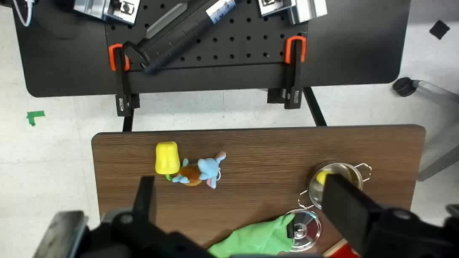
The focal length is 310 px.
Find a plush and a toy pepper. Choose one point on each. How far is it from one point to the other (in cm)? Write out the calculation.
Plush: pixel (208, 168), depth: about 54.0 cm
Toy pepper: pixel (167, 157), depth: about 51.0 cm
Gap in the image plane: about 7.3 cm
Depth gap = 54.0 - 51.0 = 3.0 cm
Straight-line distance = sqrt(gap in the image plane^2 + depth gap^2) = sqrt(7.3^2 + 3.0^2) = 7.9 cm
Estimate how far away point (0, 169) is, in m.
1.318
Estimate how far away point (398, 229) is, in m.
0.106
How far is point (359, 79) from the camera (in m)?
0.501
